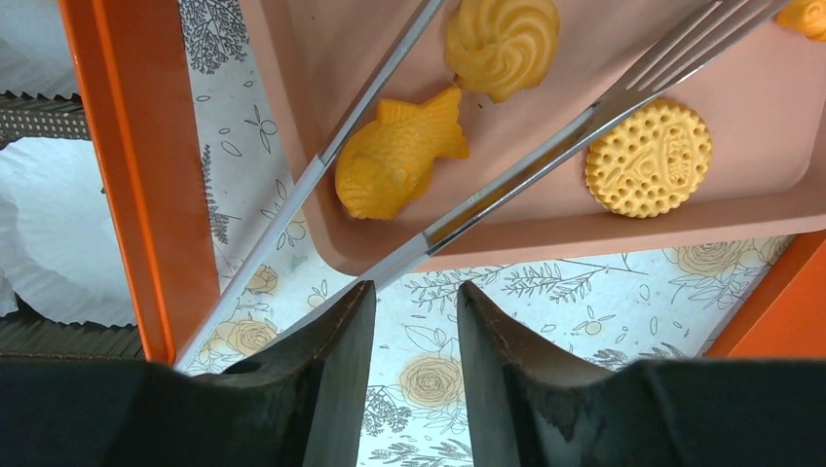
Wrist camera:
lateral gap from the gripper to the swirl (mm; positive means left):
-30
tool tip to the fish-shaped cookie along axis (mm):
46
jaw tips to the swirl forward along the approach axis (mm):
65
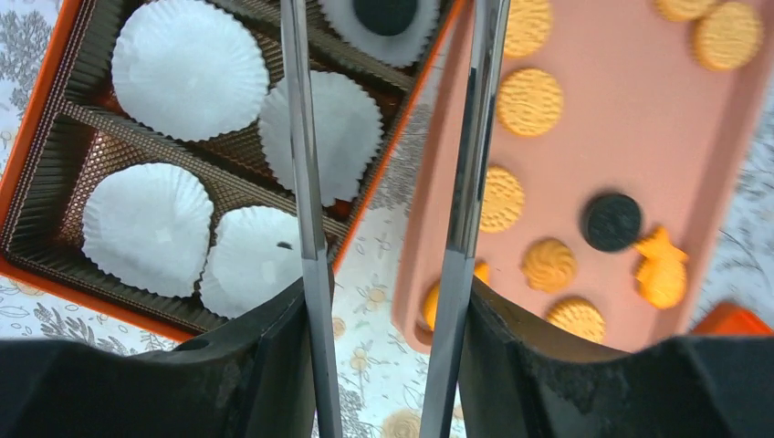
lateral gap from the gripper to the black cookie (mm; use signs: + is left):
-169
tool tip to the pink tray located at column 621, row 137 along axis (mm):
163
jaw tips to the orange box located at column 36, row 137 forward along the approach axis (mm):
106
